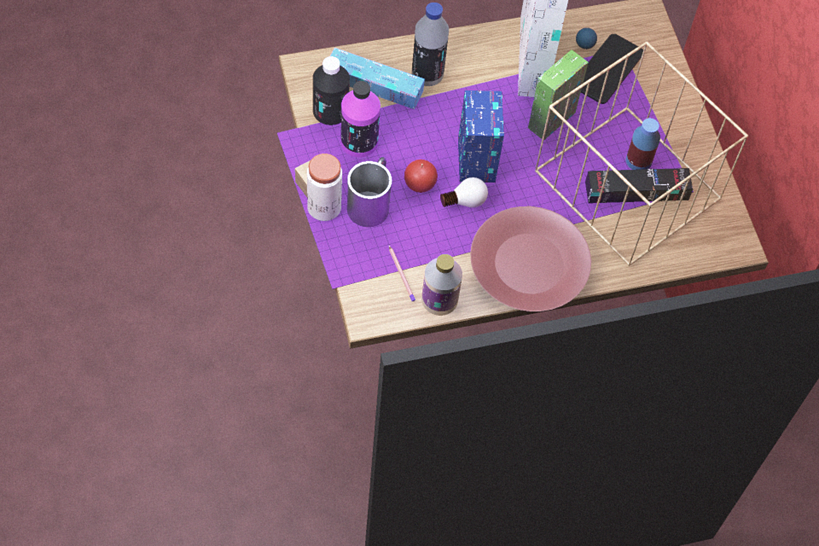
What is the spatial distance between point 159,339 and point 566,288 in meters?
1.203

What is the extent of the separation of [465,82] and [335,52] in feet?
0.829

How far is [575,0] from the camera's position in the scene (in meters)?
4.090

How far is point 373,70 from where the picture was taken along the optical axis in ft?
9.401

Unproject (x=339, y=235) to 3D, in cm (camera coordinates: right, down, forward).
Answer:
(-12.5, -6.6, 272.9)

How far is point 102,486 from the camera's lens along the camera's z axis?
3345 mm

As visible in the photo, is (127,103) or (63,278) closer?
(63,278)

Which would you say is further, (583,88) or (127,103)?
(127,103)

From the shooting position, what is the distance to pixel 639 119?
2883 mm

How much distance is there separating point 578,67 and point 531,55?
9.8 centimetres

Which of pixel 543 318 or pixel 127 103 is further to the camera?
pixel 127 103

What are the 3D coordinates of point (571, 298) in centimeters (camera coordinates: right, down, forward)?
(28.1, 4.4, 266.3)

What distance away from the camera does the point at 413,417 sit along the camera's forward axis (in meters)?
2.377

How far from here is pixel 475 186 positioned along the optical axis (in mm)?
2732

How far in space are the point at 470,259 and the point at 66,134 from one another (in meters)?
1.474

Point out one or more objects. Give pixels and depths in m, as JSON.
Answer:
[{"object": "phone", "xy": [604, 59], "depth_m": 2.945}, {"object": "bottle", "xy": [430, 46], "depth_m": 2.798}]

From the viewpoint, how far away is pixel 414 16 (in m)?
4.034

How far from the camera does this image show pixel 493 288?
267.3 centimetres
